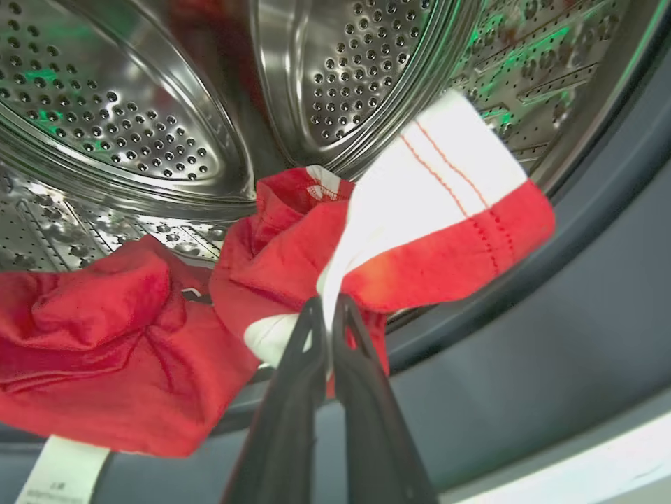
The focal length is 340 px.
How far would I have to move to get from point <114, 359> to point <186, 369> in a straight line in centimeters? Roughly is fine. Don't use digits.
=> Three centimetres.
What's the range from the camera to point <140, 364> in centimeters? Roughly is fine. Don't use digits.
=> Seventeen centimetres.
please estimate depth for point <130, 360>
Answer in centimeters. Roughly is fine. Don't use digits.
=> Seventeen centimetres.
